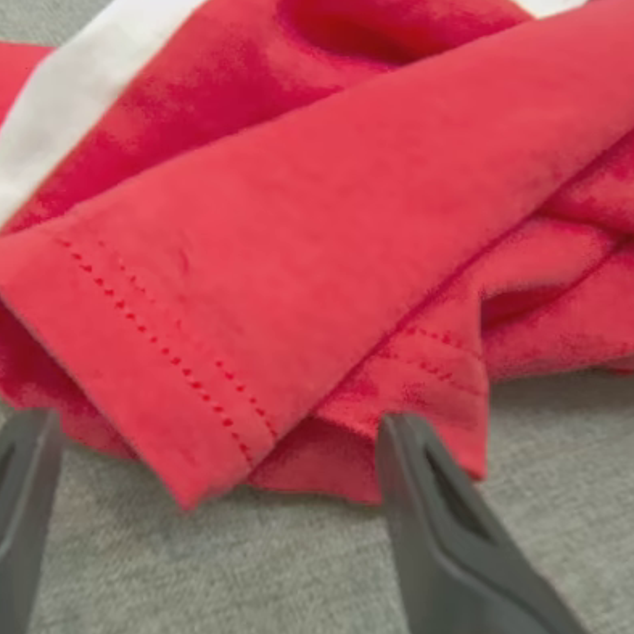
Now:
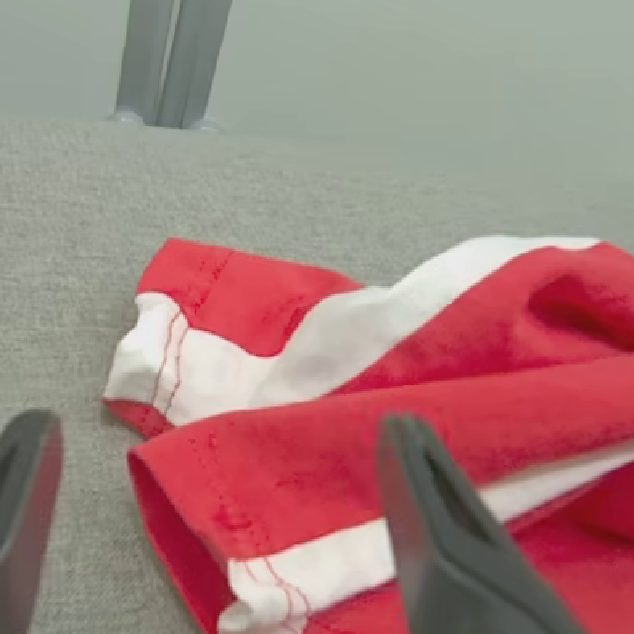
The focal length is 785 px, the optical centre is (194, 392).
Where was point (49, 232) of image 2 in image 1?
out of view
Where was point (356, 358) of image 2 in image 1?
[71, 121]
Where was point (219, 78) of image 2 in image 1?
out of view
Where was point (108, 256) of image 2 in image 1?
out of view
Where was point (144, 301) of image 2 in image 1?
out of view
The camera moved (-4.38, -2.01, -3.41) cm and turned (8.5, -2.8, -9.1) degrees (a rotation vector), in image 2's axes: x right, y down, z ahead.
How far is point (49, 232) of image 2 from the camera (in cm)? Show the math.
Same point in image 1: out of view, so can't triangulate
Estimated depth ≈ 24.8 cm
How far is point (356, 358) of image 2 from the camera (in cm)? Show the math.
Same point in image 1: (71, 121)
Lens distortion: small
Without the rotation = (71, 121) rotated by (-8.5, 2.8, 9.1) degrees = (147, 234)
Shift in x = 147 - 356 = -209 px
Pixels from centre = 147 - 194 = -47 px
Depth = (focal length * move right - pixels from centre * move ahead) / shift = (785 * (-4.38) - (-47) * (-3.41)) / (-209) = (-3438.3 - 160.27) / (-209) = -3598.57 / (-209) = 17.2 cm
